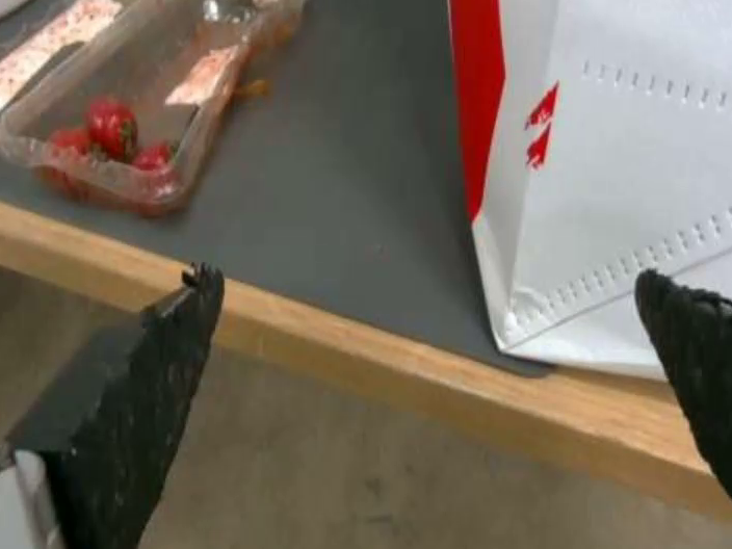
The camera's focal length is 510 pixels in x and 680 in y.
Ranking the surface at (291,24) and the surface at (270,123) by distance from the camera, which comes out farther? -> the surface at (291,24)
How far into the scene is the surface at (603,409), counting from the camera in cm? Round it. -> 21 cm
Give me the range from the camera to the surface at (383,355). Answer in cm. Round it. -> 23 cm
